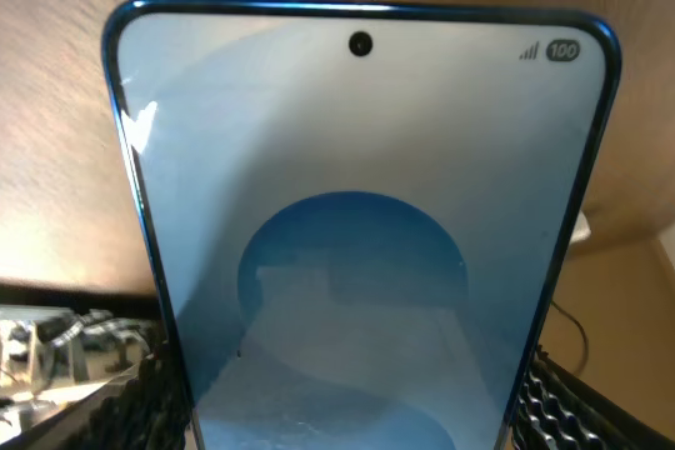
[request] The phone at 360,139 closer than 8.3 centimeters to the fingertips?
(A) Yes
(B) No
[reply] (A) Yes
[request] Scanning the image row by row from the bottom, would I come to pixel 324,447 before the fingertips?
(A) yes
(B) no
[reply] (A) yes
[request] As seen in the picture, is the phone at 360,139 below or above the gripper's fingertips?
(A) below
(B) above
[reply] (B) above
